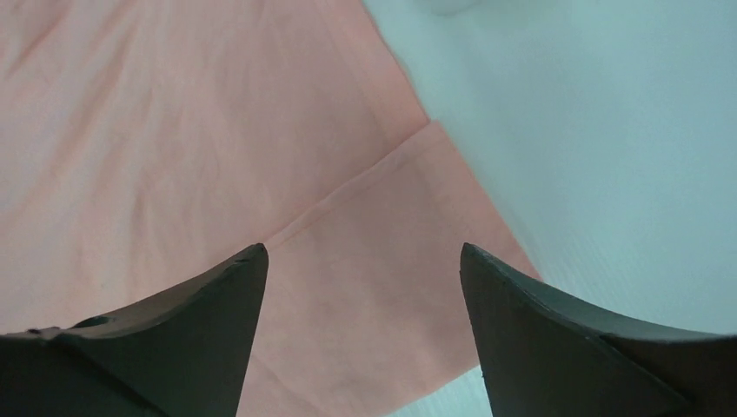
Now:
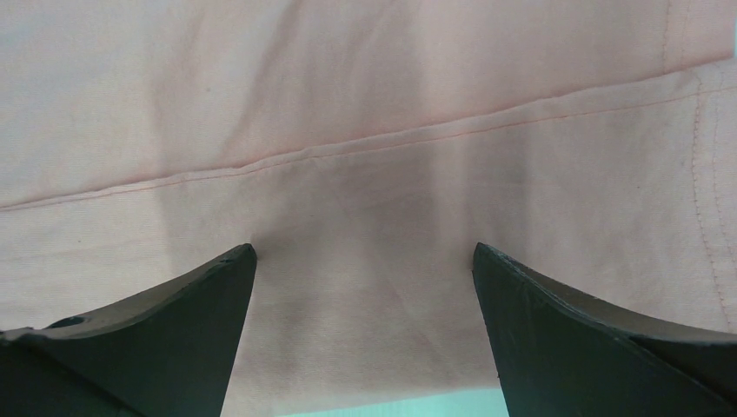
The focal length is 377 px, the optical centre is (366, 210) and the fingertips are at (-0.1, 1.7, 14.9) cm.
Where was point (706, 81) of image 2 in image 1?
[422, 142]
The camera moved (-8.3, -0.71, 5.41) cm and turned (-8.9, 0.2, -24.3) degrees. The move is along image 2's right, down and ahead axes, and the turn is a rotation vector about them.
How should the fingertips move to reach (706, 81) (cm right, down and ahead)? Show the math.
Match in image 1: (422, 142)
Lens distortion: small
Without the rotation = (422, 142) rotated by (8.9, -0.2, 24.3) degrees = (459, 112)
Parallax in x = 459 − 706 = -247 px
Pixels from centre = 459 − 366 = 93 px
Depth = (focal length × move right − pixels from centre × move ahead) ÷ parallax = (377 × (-8.3) − 93 × 5.41) ÷ (-247) = (-3129.1 − 503.13) ÷ (-247) = -3632.23 ÷ (-247) = 14.7 cm
Right of the camera ≈ 13.4 cm
Down from the camera ≈ -5.1 cm
From the fingertips = (right, down, depth) − fingertips = (13.4, -5.1, 14.7) − (-0.1, 1.7, 14.9) = (13.5, -6.8, -0.2) cm
Between the fingers? no
